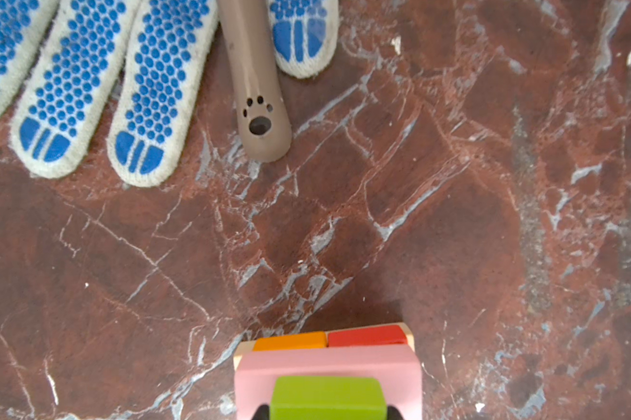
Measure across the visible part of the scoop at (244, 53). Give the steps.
Actual size ≈ 1.8 cm
Edge pixels: (228, 56), (273, 48)
Size in pixels = √((273 - 228)² + (56 - 48)²) = 46 px
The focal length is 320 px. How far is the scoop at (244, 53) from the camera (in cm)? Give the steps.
Depth = focal length × actual size / size in pixels = 320 × 1.8 / 46 = 12.5 cm
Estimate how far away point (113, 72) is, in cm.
13.1
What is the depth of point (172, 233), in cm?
14.2
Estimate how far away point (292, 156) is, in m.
0.141
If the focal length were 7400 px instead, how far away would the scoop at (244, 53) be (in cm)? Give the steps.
Depth = focal length × actual size / size in pixels = 7400 × 1.8 / 46 = 289.6 cm
